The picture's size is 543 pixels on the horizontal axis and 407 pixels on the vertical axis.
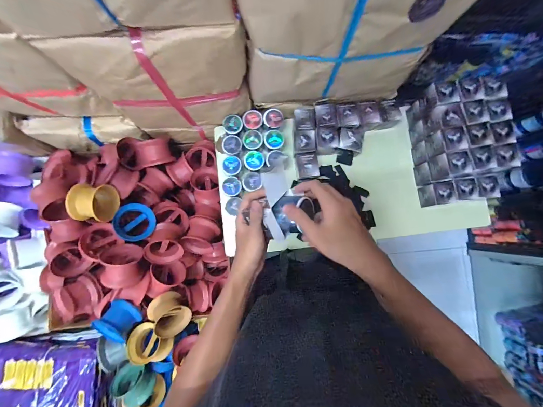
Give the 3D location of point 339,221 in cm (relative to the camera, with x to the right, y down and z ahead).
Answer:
(9.1, 2.3, 32.0)

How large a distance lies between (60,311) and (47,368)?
18.2 cm

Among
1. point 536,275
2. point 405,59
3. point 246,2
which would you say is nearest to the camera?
point 246,2

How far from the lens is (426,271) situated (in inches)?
62.01

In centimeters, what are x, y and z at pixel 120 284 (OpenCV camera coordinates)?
(-43.6, 23.4, 69.7)

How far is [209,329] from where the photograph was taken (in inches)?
14.82

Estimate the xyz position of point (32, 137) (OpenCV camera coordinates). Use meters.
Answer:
(-0.777, -0.215, 0.784)

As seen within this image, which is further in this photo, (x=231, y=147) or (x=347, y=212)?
(x=231, y=147)

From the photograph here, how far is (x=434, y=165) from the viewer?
0.632 m

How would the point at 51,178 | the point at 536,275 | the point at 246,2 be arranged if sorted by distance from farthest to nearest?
the point at 536,275
the point at 51,178
the point at 246,2

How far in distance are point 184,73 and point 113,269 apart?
1.849 feet

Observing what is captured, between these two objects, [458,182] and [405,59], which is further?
[458,182]

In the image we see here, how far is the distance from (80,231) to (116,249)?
144mm

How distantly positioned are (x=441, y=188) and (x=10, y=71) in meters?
1.040

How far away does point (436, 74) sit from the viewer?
85.5cm

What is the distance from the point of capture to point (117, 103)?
601 millimetres

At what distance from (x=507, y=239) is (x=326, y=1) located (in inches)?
55.91

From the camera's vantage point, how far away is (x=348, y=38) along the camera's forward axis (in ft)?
1.396

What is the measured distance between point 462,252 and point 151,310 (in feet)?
5.349

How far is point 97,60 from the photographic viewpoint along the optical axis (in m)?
0.456

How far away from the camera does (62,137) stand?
2.678 feet

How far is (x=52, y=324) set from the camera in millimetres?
818

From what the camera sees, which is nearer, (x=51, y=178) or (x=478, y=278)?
(x=51, y=178)
